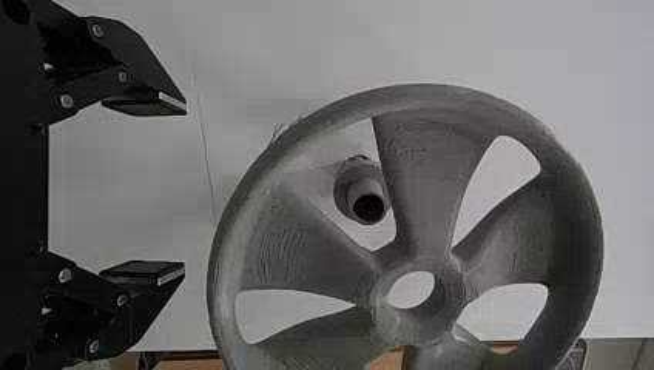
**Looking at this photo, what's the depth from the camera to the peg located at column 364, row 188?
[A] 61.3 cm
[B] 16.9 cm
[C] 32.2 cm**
C

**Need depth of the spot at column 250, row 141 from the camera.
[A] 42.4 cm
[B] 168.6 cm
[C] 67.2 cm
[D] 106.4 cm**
A

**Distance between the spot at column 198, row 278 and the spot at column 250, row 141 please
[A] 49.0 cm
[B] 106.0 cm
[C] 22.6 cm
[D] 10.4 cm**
C

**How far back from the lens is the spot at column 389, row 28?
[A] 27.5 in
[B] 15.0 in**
B

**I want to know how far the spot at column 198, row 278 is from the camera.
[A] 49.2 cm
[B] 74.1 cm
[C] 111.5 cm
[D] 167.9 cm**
A

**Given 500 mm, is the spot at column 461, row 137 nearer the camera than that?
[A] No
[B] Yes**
B

